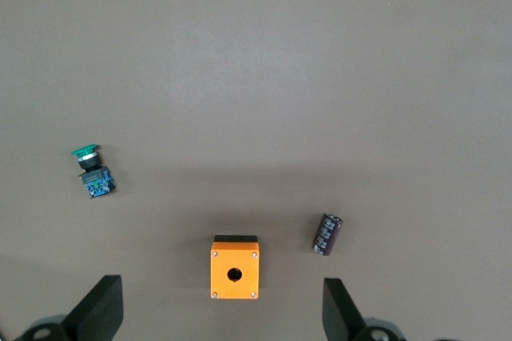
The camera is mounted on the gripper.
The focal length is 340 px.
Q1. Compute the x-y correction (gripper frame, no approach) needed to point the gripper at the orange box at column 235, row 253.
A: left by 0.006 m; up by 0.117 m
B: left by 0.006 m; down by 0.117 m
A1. B

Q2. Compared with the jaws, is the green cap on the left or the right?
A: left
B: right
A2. A

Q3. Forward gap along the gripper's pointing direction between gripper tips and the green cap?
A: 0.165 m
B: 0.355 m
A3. B

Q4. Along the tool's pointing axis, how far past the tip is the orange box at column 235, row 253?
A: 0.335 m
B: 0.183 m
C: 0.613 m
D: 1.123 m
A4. A

